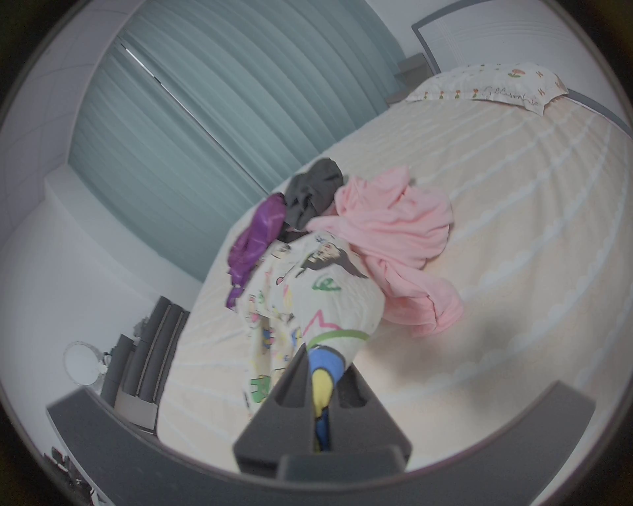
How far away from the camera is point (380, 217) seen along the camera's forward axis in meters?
0.218

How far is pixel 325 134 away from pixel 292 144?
27.6cm

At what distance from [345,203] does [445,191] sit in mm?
193

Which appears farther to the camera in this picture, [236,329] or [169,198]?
[169,198]

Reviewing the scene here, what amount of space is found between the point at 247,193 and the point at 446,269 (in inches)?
62.05

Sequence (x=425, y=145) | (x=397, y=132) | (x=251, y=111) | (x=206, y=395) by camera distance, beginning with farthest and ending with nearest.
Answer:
1. (x=251, y=111)
2. (x=397, y=132)
3. (x=425, y=145)
4. (x=206, y=395)

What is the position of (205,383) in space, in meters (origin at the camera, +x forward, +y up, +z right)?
(0.324, -0.334, -0.284)

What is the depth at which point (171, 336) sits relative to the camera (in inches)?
56.51

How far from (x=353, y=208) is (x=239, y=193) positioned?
1.408 metres

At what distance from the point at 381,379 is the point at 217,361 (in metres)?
0.400

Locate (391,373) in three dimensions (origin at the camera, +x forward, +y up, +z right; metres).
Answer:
(0.150, -0.128, 0.081)

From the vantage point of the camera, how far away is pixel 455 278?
160mm

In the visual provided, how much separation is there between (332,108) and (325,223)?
1288 mm

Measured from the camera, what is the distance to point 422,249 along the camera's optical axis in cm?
18.0

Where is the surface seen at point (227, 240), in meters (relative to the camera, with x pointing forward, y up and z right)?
(1.122, 0.090, -0.622)

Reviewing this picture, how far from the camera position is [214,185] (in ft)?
4.401

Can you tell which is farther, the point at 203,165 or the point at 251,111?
the point at 203,165

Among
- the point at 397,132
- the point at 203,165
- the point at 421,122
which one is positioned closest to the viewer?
the point at 421,122

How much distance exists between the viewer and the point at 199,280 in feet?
7.047

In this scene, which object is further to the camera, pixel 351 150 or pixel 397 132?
pixel 351 150

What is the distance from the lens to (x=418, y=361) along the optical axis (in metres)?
0.141

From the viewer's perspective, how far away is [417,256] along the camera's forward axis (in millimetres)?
178

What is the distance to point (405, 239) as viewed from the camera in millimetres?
189
